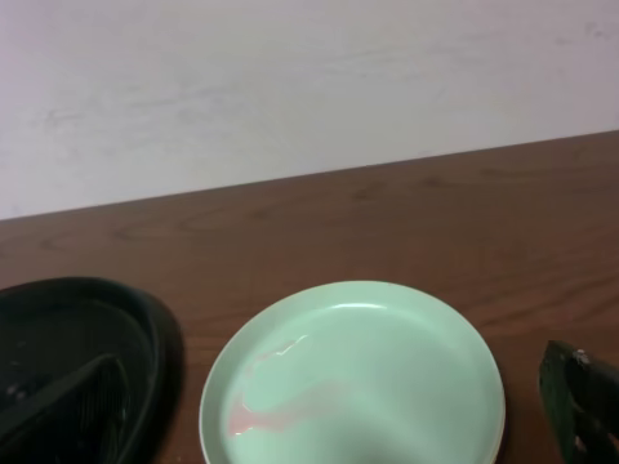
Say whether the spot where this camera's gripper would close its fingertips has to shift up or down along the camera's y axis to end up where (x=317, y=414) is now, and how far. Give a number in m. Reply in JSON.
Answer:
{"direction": "down", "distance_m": 0.084}

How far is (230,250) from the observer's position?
1.581 feet

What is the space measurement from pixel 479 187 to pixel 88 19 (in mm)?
532

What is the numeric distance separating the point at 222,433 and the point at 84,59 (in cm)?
51.9

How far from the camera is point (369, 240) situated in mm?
449

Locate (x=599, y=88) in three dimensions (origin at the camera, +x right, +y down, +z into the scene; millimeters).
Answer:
(386, -192, 541)

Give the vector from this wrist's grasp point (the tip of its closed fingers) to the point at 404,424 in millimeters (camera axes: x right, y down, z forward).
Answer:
(56, 84, 160)

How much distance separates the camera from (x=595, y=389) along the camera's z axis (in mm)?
75

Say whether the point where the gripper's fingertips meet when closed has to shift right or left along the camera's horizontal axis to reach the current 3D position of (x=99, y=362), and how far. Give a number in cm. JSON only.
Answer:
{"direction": "left", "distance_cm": 4.7}

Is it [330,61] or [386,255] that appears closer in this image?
[386,255]

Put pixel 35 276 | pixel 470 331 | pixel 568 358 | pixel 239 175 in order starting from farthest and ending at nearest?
1. pixel 239 175
2. pixel 35 276
3. pixel 470 331
4. pixel 568 358

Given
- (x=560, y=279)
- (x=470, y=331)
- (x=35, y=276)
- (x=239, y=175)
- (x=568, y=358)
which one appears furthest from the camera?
(x=239, y=175)

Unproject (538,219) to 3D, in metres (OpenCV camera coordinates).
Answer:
(0.237, -0.013, 0.425)

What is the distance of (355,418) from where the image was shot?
26.5 centimetres

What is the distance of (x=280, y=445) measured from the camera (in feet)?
0.847

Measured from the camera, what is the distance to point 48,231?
2.037 feet

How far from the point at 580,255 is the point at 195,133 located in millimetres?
496

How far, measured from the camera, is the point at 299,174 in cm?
62.6

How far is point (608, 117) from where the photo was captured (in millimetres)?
560

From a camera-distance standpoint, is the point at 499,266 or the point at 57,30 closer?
the point at 499,266

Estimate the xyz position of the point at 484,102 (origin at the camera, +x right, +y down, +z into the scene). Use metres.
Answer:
(0.238, -0.176, 0.559)

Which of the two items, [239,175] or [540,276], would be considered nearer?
[540,276]

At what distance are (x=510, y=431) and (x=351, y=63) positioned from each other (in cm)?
45.5

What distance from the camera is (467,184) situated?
515 millimetres

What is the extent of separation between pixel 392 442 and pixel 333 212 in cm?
31.0

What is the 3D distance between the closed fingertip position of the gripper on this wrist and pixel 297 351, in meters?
0.229

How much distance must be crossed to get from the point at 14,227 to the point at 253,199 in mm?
385
